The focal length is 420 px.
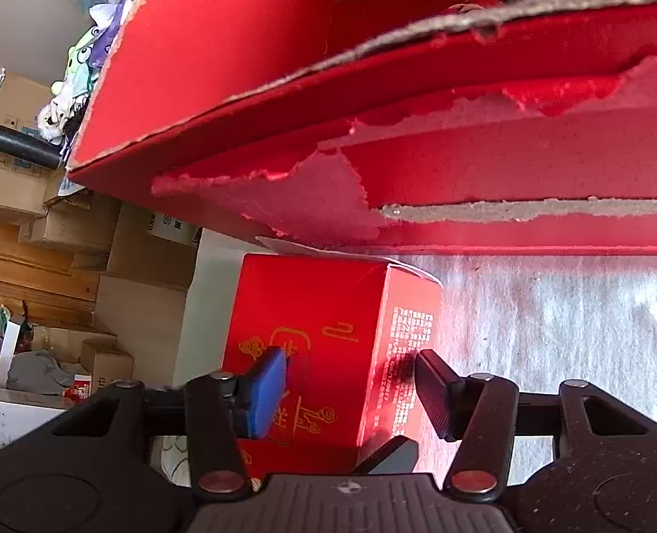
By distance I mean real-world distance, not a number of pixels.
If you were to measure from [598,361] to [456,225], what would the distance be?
0.080m

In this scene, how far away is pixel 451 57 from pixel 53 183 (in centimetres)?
106.9

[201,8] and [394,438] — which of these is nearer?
[394,438]

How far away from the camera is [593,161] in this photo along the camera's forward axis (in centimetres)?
7.3

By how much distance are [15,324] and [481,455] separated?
7.483 ft

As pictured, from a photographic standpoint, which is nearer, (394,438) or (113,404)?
(113,404)

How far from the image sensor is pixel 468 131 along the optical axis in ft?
0.237

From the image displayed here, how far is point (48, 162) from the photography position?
0.820 meters

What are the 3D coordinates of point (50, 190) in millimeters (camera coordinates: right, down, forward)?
(-680, -178, 880)

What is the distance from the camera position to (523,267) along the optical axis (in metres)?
0.164

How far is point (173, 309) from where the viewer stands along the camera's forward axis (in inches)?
66.55

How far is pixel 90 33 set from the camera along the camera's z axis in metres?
0.741

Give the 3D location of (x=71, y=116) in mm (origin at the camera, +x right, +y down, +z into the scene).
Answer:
(-555, -314, 762)

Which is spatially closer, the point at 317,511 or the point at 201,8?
the point at 317,511

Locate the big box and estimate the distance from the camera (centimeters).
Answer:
(246, 49), 22.4 centimeters

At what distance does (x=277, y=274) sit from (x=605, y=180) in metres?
0.110

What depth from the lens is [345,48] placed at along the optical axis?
25.7 cm

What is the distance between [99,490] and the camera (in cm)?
5.1
